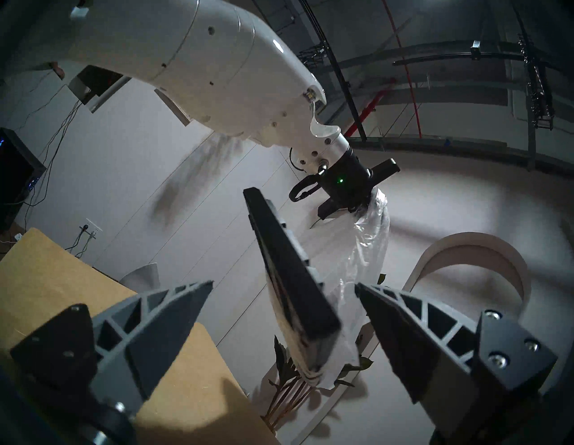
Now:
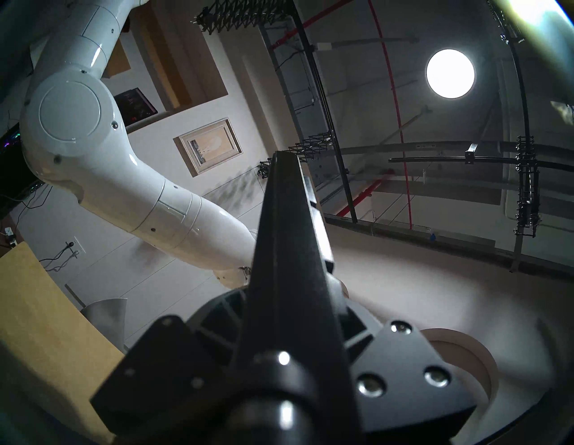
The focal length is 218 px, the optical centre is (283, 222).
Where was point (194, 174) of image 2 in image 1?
[185, 122]
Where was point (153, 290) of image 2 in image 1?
[180, 248]
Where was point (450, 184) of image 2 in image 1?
[456, 87]
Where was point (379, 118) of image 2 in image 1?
[371, 24]
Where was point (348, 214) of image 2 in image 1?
[356, 133]
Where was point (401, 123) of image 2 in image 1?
[395, 26]
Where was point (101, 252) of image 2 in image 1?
[117, 225]
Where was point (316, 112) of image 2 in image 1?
[299, 29]
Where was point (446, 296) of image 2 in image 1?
[468, 200]
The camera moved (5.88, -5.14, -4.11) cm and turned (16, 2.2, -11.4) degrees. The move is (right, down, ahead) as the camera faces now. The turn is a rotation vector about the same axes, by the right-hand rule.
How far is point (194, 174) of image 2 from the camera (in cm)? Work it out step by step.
In image 1: (185, 122)
Lens distortion: small
With the camera's turn undone = (185, 122) rotated by (-16, -2.2, 11.4) degrees = (199, 171)
Parallax in x = 199 − 194 = 5 px, too small to triangulate
Depth ≈ 212.0 cm
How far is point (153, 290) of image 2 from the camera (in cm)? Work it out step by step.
In image 1: (180, 248)
Lens distortion: too large to triangulate
Depth ≈ 202.3 cm
